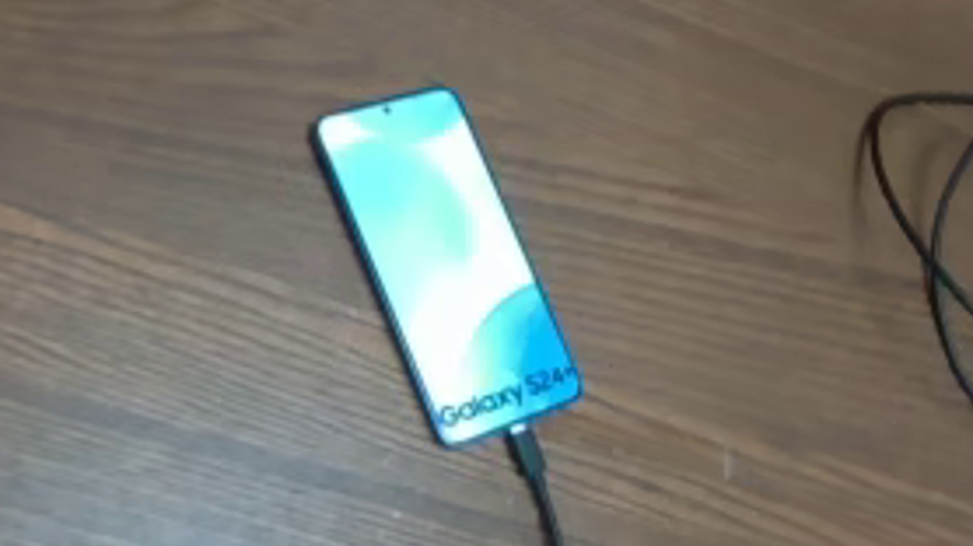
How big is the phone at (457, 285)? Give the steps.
Actual size ≈ 15.5 cm
Edges: (380, 101), (514, 421)
Apparent size = √((514 - 380)² + (421 - 101)²) = 347 px
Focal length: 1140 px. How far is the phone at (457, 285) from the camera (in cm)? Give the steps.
Distance from the camera = focal length · actual size / apparent size = 1140 · 15.5 / 347 = 50.9 cm
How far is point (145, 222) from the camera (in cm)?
47.1
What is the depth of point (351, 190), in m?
0.495
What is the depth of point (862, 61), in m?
0.621
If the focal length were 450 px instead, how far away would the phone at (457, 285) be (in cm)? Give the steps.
Distance from the camera = focal length · actual size / apparent size = 450 · 15.5 / 347 = 20.1 cm
